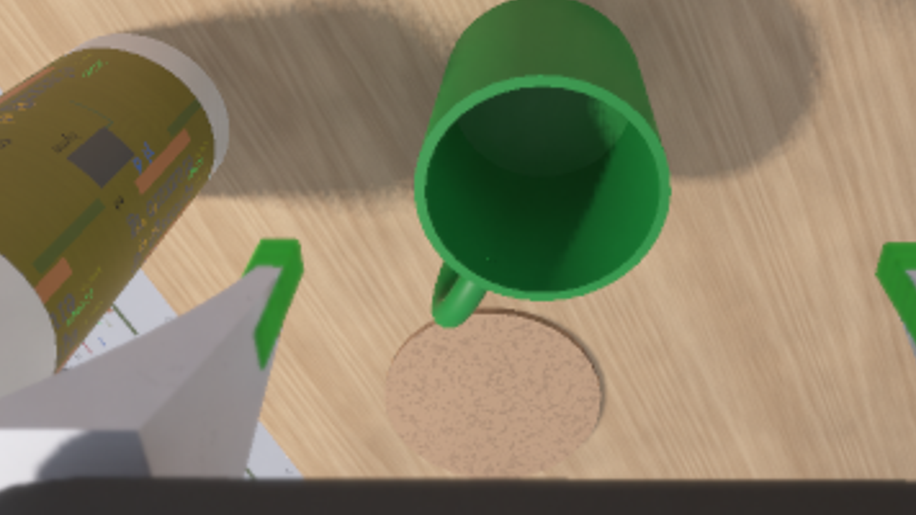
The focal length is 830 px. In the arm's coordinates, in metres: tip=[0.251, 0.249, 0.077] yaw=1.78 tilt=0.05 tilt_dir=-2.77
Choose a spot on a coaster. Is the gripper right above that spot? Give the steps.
Coaster: at (492, 395)
Going straight down, the gripper lands at: (575, 88)
Offset right in the image ≈ -0.028 m
Offset up in the image ≈ -0.167 m
Image right, in the arm's axes = (cos(yaw), sin(yaw)) = (cos(1.78), sin(1.78)) = (-0.208, 0.978)
Image up, in the arm's axes = (-sin(yaw), cos(yaw)) = (-0.978, -0.208)
Move = offset right × image right + offset up × image up = -0.028 × (-0.208, 0.978) + (-0.167) × (-0.978, -0.208) = (0.169, 0.007) m
New position = tip + move = (0.251, 0.249) + (0.169, 0.007) = (0.420, 0.256) m
Distance to move = √(0.169² + 0.007²) = 0.169 m
Lined up (within 0.02 m)? 0.169 ≥ 0.02, so no
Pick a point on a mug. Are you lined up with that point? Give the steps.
Mug: at (539, 158)
Going straight down, the gripper lands at: (575, 88)
Offset right in the image ≈ -0.010 m
Offset up in the image ≈ -0.056 m
Image right, in the arm's axes = (cos(yaw), sin(yaw)) = (cos(1.78), sin(1.78)) = (-0.208, 0.978)
Image up, in the arm's axes = (-sin(yaw), cos(yaw)) = (-0.978, -0.208)
Move = offset right × image right + offset up × image up = -0.010 × (-0.208, 0.978) + (-0.056) × (-0.978, -0.208) = (0.057, 0.002) m
New position = tip + move = (0.251, 0.249) + (0.057, 0.002) = (0.308, 0.251) m
Distance to move = √(0.057² + 0.002²) = 0.057 m
Lined up (within 0.02 m)? 0.057 ≥ 0.02, so no
